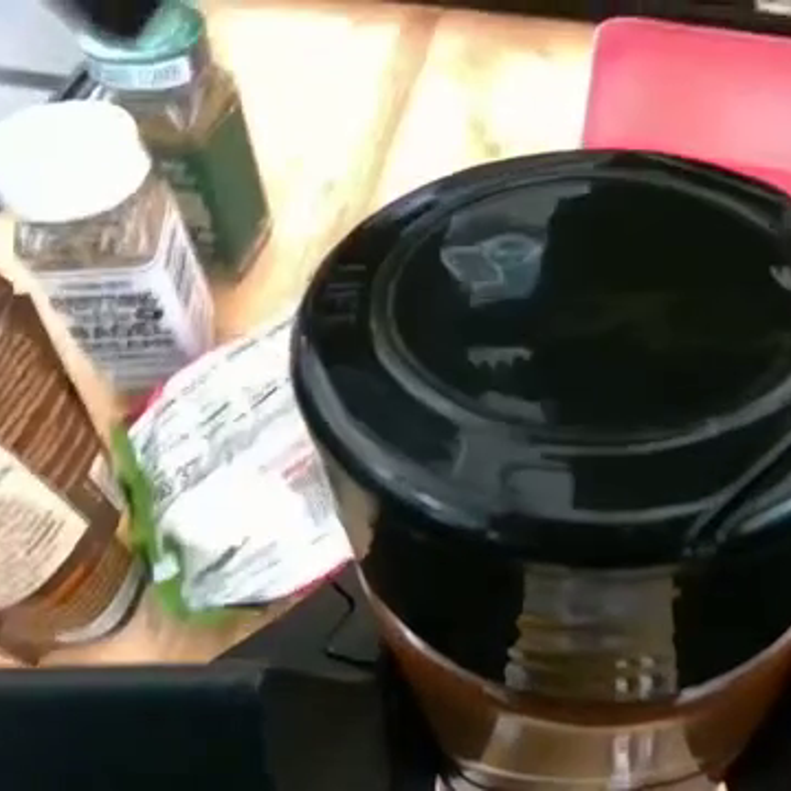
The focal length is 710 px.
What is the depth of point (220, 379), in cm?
23.9
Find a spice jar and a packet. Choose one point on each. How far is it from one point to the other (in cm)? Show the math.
Spice jar: at (104, 249), depth: about 22.4 cm
Packet: at (247, 541), depth: about 21.8 cm
Difference across the image: about 10.3 cm
Depth difference = 22.4 - 21.8 = 0.6 cm
Distance = sqrt(difference across the image^2 + depth difference^2) = sqrt(10.3^2 + 0.6^2) = 10.3 cm
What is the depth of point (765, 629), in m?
0.050
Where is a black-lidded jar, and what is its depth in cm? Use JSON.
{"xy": [603, 352], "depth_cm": 5.0}
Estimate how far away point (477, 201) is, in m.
0.061
